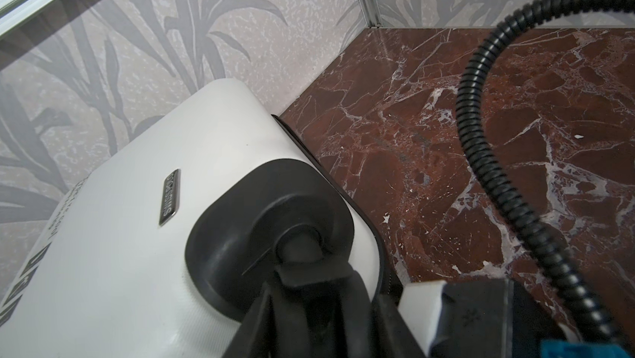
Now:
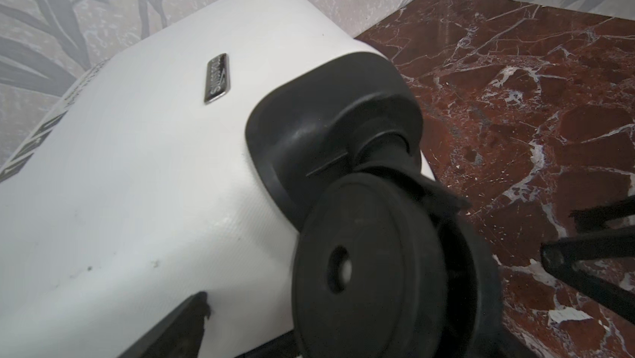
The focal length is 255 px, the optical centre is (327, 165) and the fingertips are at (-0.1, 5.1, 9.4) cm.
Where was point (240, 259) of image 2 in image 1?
out of view
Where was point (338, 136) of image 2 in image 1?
[259, 237]
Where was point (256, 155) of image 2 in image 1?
[194, 274]
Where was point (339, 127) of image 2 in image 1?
[257, 232]
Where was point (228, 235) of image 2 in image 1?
[174, 353]
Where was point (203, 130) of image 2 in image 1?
[156, 257]
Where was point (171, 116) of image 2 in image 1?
[136, 246]
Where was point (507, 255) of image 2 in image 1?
[464, 263]
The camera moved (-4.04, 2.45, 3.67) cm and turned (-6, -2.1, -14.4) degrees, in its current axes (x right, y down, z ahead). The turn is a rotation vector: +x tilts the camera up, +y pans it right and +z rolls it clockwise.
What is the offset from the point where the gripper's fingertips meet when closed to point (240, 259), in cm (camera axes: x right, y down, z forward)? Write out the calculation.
In image 1: out of view, so can't triangulate
Depth by eye ~ 9.3 cm
Right of the camera ~ -3.2 cm
Down from the camera ~ 3.2 cm
From the fingertips = (right, down, depth) - fingertips = (-3.2, 3.2, 9.3) - (-0.1, 5.1, 9.4) = (-3.1, -1.9, -0.1) cm
Between the fingers? maybe
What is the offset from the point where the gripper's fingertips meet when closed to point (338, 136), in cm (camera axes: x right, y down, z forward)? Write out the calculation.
In image 1: (259, 237)
Lens distortion: small
Corrected for the turn = (259, 237) rotated by (6, 2.1, 14.4) degrees = (258, 191)
Shift in x = 258 - 338 = -80 px
Pixels from centre = 258 - 327 = -69 px
Depth = (focal length * move right - pixels from centre * move ahead) / shift = (255 * (-4.04) - (-69) * 3.67) / (-80) = (-1030.2 - (-253.23)) / (-80) = -776.97 / (-80) = 9.7 cm
Right of the camera = (x - centre x) * depth / focal length = (338 - 327) * 9.7 / 255 = 0.4 cm
Down from the camera = (y - centre y) * depth / focal length = (136 - 165) * 9.7 / 255 = -1.1 cm
From the fingertips = (right, down, depth) - fingertips = (0.4, -1.1, 9.7) - (-0.1, 5.1, 9.4) = (0.5, -6.2, 0.3) cm
Between the fingers? no
